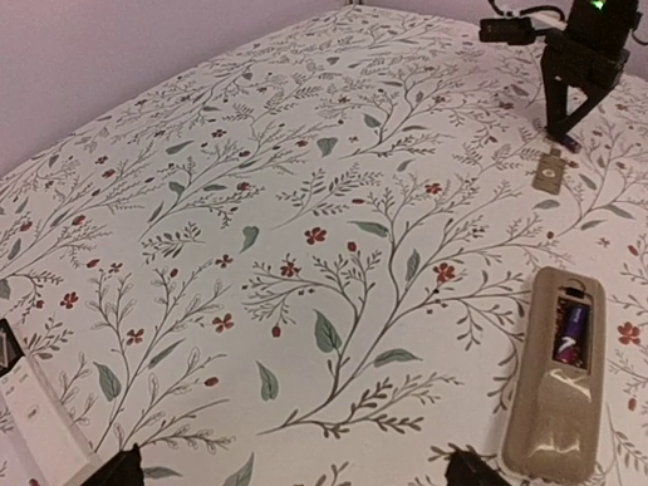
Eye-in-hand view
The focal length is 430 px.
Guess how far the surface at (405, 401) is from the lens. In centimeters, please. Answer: 21.4 centimeters.
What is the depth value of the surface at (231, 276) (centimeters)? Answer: 29.0 centimeters.
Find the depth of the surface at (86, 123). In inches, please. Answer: 21.2 inches.
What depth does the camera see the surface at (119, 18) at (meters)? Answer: 0.505 meters.
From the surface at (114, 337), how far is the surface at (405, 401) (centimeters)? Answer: 19.2 centimeters.
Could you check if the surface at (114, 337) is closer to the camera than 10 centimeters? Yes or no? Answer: No.
